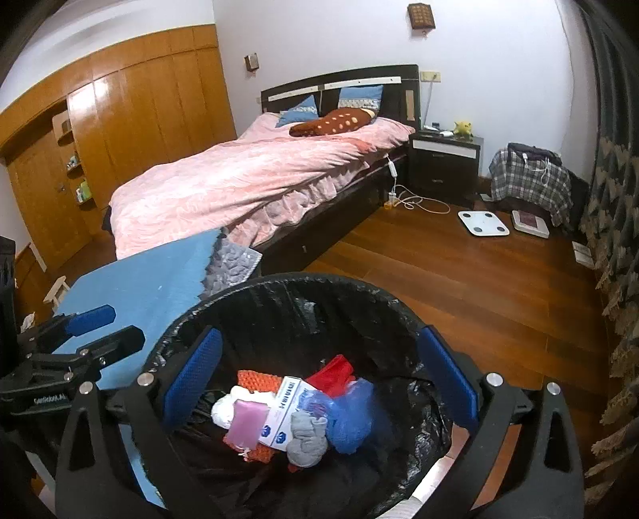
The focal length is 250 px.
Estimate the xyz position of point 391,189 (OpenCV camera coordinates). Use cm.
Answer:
(48.1, -49.6, 157.2)

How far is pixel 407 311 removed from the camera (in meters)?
0.258

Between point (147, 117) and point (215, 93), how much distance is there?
1.071 metres

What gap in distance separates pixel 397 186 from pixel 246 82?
2.574 meters

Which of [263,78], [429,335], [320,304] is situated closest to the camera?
[429,335]

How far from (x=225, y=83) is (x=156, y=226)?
132.22 inches

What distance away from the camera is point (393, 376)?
222mm

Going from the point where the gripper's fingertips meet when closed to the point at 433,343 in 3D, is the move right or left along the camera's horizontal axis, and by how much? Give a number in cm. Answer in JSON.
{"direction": "right", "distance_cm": 5.0}

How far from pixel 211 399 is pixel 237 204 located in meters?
0.693

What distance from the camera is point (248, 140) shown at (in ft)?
6.495

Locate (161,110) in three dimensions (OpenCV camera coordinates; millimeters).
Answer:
(-2068, -1976, 2221)

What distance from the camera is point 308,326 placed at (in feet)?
1.141

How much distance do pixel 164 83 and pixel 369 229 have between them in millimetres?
3237

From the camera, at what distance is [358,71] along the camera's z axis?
1.638 m

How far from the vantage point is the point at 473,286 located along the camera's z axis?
0.914 metres

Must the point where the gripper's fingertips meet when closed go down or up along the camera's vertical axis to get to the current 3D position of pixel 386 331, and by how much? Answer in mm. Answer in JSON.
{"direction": "down", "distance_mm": 46}

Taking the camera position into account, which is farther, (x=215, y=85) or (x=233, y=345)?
(x=215, y=85)

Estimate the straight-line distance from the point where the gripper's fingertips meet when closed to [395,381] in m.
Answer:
0.134

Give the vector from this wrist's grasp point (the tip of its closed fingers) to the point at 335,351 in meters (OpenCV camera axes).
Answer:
(0.021, 0.098, 0.221)

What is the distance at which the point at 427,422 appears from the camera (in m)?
0.149

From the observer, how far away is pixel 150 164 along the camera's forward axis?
242.8 cm

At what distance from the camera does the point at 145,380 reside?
6.7cm

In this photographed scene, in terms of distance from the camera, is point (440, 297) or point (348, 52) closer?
point (440, 297)

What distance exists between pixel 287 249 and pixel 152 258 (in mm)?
605

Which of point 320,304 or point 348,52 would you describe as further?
point 348,52

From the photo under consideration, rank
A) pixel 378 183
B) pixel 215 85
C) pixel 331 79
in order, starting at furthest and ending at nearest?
pixel 215 85, pixel 331 79, pixel 378 183

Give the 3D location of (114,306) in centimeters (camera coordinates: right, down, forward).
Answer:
(-43.4, 9.4, 37.2)
